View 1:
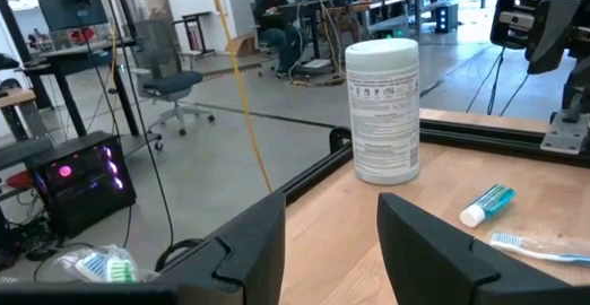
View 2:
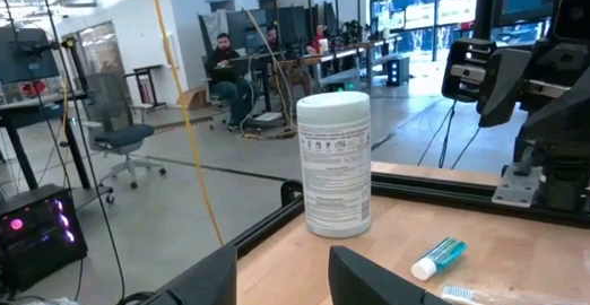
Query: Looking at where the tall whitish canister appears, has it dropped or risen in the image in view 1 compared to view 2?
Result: risen
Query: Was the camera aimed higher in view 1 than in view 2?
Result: no
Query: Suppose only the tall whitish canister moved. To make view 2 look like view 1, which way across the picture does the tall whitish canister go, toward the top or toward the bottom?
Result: toward the top
